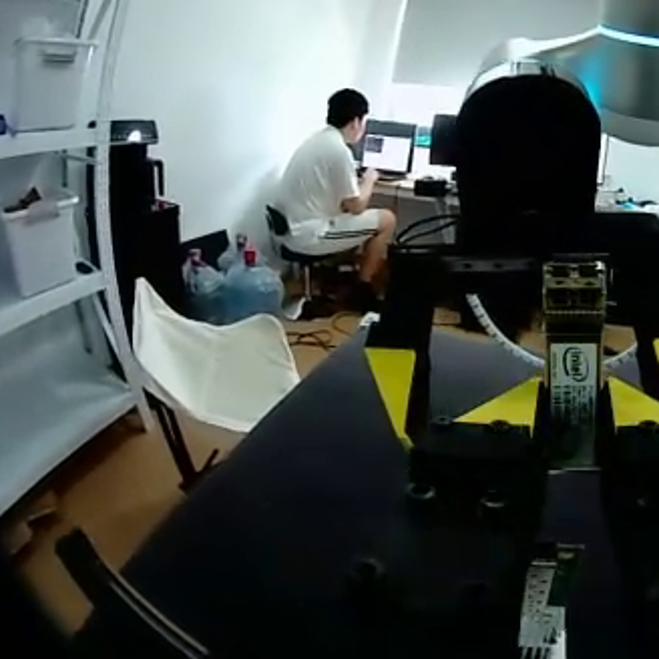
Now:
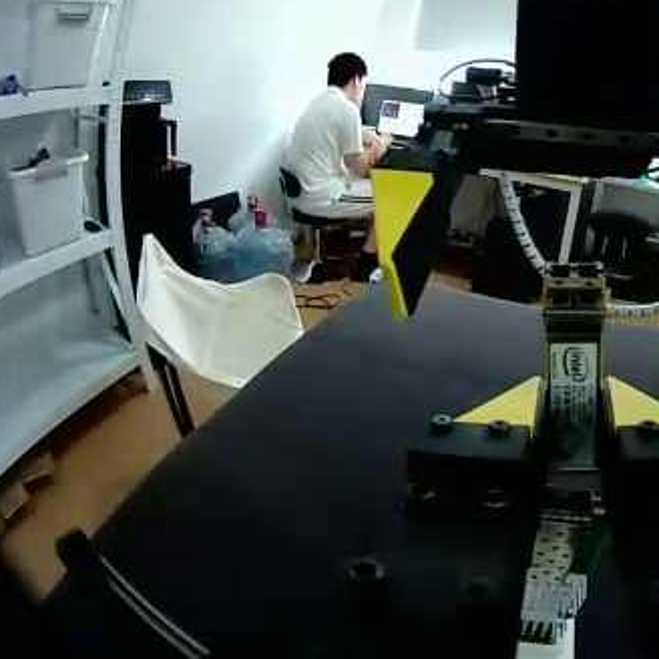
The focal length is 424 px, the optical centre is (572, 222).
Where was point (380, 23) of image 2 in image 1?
[361, 57]
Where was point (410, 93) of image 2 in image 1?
[394, 127]
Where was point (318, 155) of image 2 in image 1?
[308, 195]
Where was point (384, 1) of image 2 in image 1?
[364, 35]
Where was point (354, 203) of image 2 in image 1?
[339, 239]
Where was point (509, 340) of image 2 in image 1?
[497, 380]
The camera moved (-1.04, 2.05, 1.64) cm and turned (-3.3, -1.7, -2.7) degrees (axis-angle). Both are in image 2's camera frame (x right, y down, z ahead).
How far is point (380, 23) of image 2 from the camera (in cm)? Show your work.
In image 1: (361, 57)
Lens distortion: too large to triangulate
Depth ≈ 278.2 cm
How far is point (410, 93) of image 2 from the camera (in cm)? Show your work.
In image 1: (394, 127)
Lens distortion: too large to triangulate
Depth ≈ 263.2 cm
